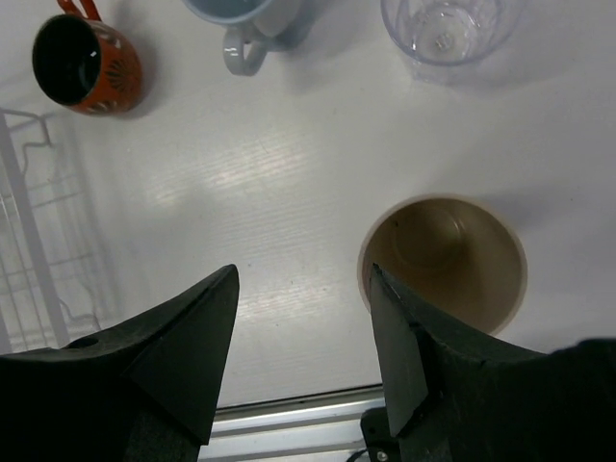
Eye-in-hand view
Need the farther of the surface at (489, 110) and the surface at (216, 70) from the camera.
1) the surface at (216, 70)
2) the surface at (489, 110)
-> 1
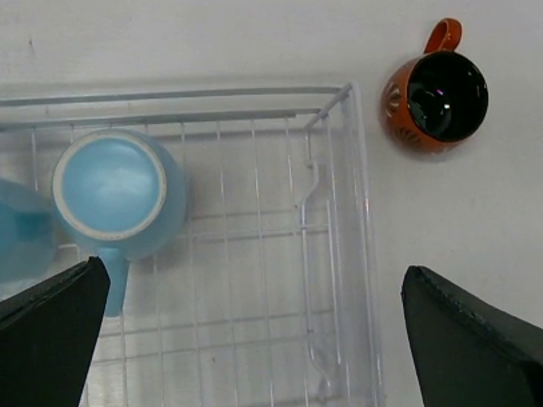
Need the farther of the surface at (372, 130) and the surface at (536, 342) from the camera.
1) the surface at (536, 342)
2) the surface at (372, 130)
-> 2
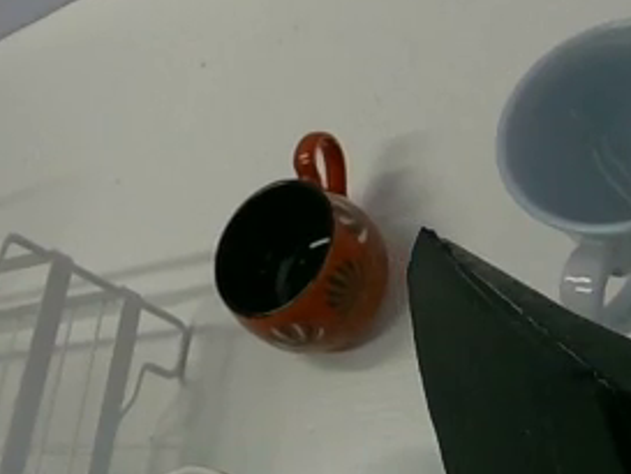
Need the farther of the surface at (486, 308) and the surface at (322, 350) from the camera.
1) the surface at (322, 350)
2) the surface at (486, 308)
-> 1
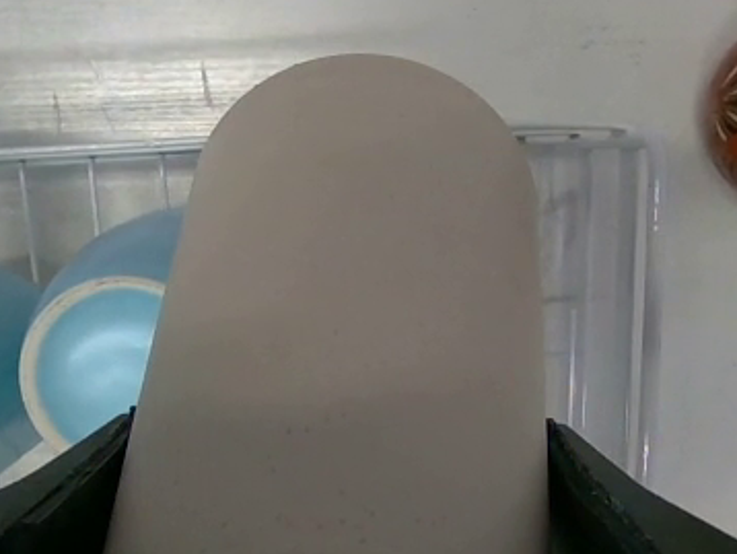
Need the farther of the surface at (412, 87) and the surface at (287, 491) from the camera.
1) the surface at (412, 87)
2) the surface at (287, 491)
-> 1
